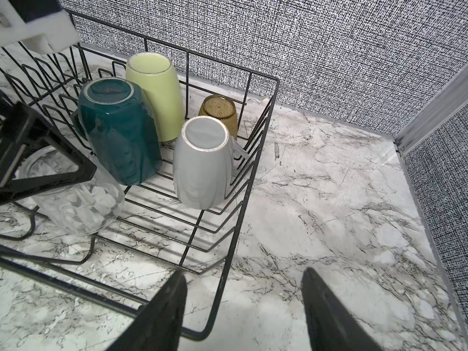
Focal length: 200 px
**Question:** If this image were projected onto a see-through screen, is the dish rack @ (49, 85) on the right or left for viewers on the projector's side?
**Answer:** left

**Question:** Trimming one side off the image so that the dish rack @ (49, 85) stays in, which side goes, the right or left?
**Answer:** right

